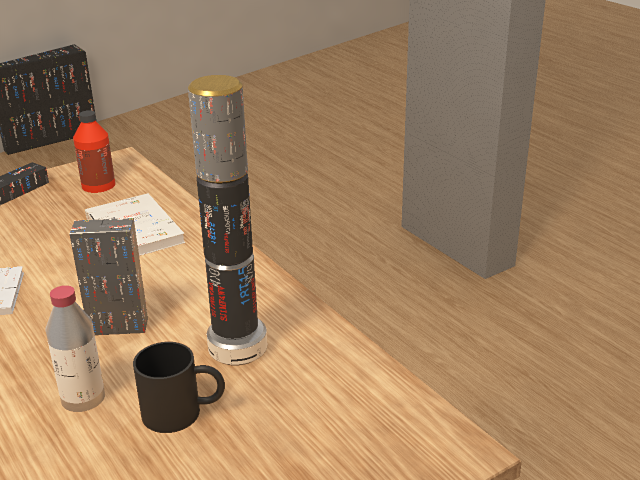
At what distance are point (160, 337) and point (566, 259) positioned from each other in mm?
2018

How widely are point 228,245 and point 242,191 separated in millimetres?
76

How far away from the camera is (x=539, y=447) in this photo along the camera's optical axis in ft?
7.21

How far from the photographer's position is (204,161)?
3.515 feet

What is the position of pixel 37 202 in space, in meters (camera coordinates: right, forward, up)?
(-0.541, 1.657, 0.072)

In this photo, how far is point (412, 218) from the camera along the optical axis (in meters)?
3.11

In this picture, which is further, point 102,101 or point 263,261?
point 102,101

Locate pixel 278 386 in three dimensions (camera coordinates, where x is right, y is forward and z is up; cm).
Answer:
(-5.6, 117.6, -19.9)

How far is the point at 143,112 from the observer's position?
421.5cm

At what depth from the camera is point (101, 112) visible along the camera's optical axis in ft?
13.53

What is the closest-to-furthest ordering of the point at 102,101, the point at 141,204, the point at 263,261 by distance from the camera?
the point at 263,261 < the point at 141,204 < the point at 102,101

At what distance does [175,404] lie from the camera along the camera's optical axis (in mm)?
1081

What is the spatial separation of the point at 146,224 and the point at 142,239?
0.05 metres

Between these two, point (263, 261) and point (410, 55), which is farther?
point (410, 55)

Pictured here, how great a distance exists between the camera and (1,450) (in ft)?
3.54

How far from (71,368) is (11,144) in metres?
2.94

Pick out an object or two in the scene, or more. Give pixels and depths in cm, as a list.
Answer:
- can (225, 221): 111.0 cm

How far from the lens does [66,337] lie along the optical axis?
1.08m
